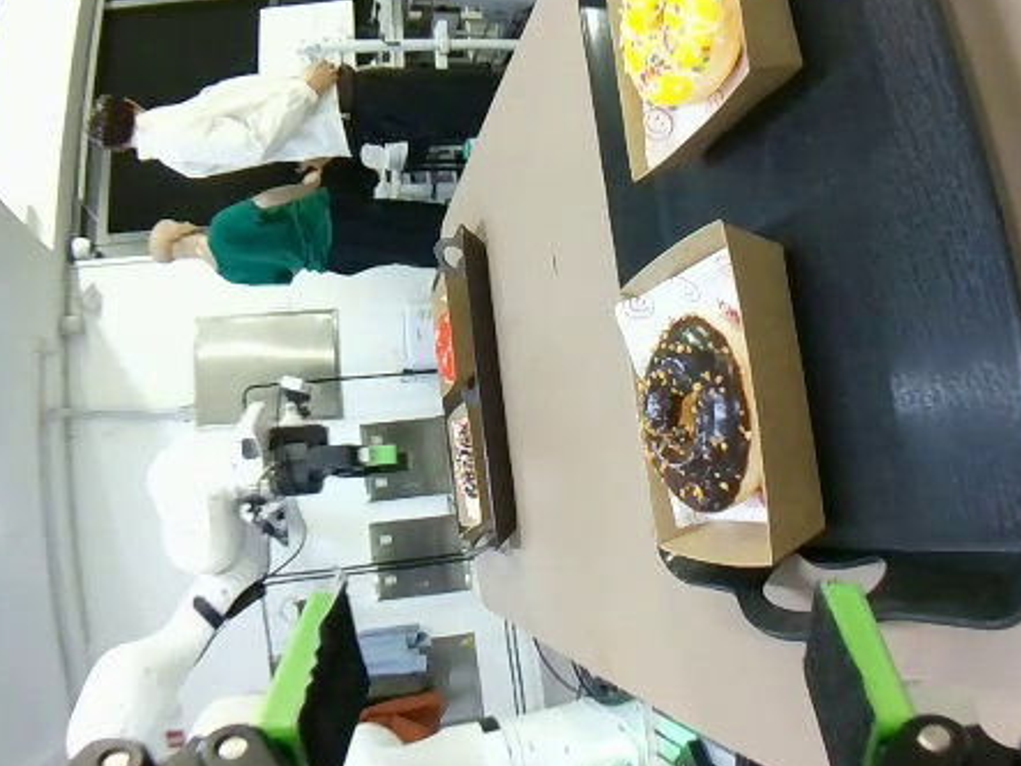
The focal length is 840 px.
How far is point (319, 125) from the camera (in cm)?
231.3
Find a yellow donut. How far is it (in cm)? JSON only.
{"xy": [678, 8], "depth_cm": 35.5}
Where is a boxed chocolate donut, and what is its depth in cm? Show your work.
Location: (708, 331)
Opposite edges: (691, 236), (748, 565)
Span in pixels = √((748 − 691)² + (565 − 236)²) = 334 px
True span ≈ 14.6 cm
Distance = focal length × true span / span in pixels = 840 × 14.6 / 334 = 36.7 cm
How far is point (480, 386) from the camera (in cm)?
93.6
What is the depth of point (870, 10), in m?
0.279
